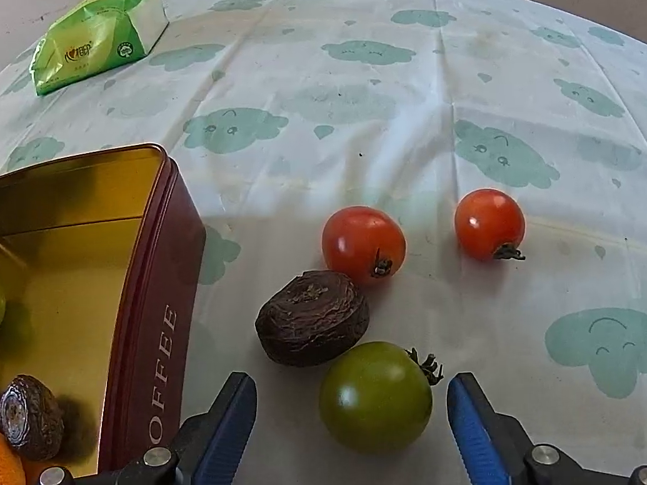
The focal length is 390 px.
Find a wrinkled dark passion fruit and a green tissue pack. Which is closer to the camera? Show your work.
Wrinkled dark passion fruit: at (313, 317), depth ≈ 12.3 cm
Green tissue pack: at (100, 38), depth ≈ 24.0 cm
Comparison: 12.3 < 24.0
Answer: wrinkled dark passion fruit
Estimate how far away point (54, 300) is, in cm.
15.3
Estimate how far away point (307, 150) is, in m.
0.20
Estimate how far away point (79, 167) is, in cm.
13.6
